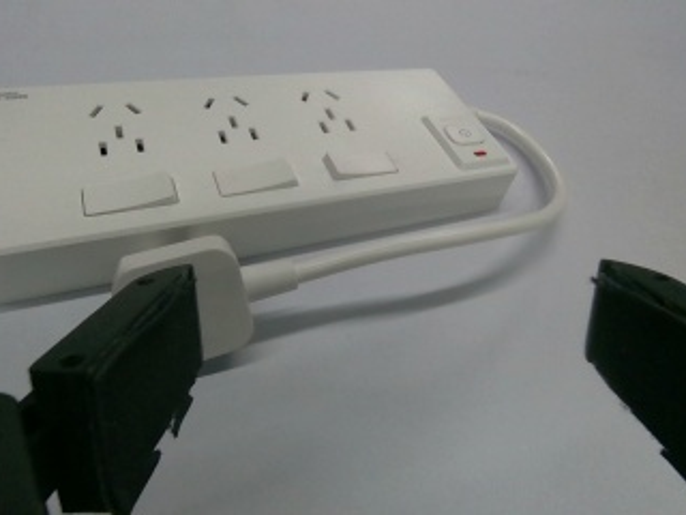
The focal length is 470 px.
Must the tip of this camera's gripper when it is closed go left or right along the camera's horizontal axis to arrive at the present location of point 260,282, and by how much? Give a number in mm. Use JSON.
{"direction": "left", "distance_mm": 36}

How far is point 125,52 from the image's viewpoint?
257 millimetres

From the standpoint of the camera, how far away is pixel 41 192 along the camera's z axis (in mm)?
154

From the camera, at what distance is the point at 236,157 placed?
182mm

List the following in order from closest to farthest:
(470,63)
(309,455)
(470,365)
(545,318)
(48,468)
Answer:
(48,468)
(309,455)
(470,365)
(545,318)
(470,63)

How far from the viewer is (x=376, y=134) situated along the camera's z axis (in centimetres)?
20.9

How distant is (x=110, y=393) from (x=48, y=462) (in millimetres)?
12

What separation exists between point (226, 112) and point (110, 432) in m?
0.161

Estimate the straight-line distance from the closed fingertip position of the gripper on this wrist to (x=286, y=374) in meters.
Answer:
0.062

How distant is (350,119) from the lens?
0.213 meters

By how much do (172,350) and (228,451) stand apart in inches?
2.82

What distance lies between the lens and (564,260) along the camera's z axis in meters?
0.217

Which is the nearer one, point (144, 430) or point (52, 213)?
point (144, 430)

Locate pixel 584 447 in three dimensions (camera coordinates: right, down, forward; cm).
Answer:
(8.4, 6.6, 16.0)

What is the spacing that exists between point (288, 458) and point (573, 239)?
172 mm

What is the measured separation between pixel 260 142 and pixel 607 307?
14.4 cm

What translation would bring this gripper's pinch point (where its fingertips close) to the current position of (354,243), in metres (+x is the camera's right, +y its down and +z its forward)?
(-0.005, -0.014, 0.086)

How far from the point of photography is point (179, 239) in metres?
0.161

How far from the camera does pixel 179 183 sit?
16.7cm

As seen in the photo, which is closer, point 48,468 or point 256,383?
point 48,468

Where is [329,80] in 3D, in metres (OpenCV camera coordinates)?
(-0.007, -0.087, 0.229)

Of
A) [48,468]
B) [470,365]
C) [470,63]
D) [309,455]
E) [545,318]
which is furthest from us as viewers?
[470,63]

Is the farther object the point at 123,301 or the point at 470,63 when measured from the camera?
the point at 470,63

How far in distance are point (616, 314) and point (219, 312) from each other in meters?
0.105

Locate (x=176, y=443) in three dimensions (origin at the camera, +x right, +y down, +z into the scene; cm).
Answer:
(-4.9, 5.5, 13.8)

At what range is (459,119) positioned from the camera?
8.98 inches

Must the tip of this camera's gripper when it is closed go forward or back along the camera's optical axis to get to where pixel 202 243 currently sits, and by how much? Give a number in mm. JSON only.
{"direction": "forward", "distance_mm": 23}
